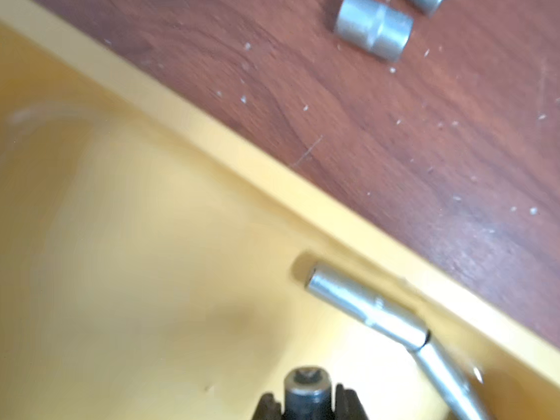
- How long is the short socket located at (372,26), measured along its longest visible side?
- 2.4 cm or so.
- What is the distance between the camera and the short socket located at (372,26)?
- It's about 10.9 cm away.
